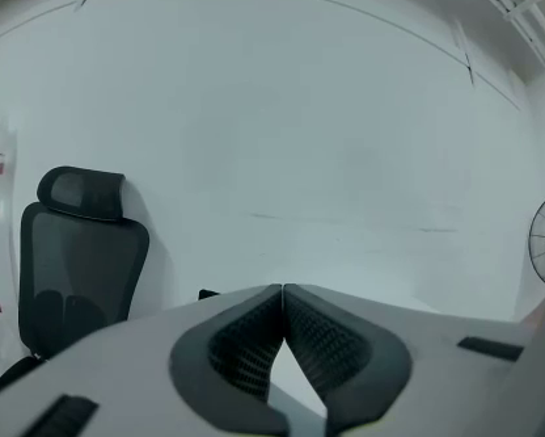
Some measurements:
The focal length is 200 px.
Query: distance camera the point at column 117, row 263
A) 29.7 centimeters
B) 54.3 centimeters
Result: B
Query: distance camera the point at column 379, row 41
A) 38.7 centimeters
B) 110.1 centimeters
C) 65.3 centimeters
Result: C
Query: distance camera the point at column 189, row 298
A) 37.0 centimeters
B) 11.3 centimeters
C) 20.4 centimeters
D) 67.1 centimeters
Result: D
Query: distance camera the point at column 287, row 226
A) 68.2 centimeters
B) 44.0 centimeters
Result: A
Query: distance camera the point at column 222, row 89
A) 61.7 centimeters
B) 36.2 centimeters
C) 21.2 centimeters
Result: A
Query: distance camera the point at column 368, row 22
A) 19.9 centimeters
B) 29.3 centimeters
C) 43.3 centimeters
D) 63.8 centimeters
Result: D
